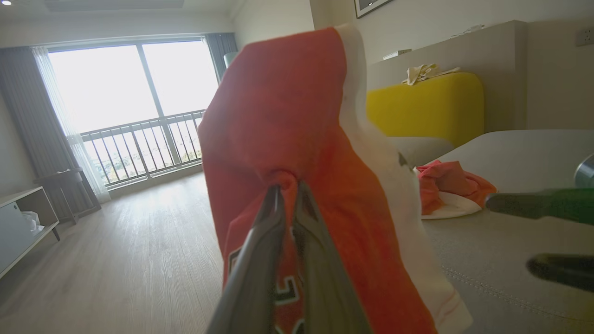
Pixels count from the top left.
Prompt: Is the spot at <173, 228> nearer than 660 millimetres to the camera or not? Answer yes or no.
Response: no

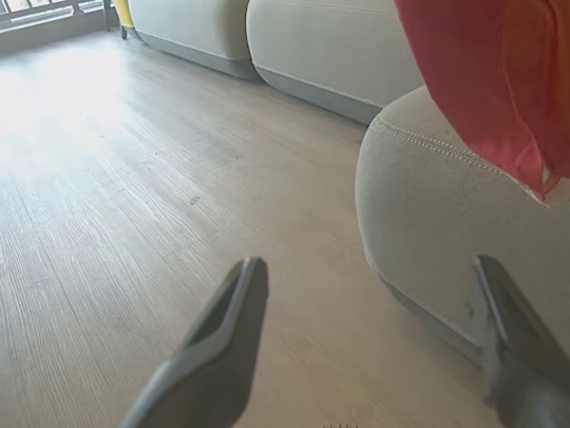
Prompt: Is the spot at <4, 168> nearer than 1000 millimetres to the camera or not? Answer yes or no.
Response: no

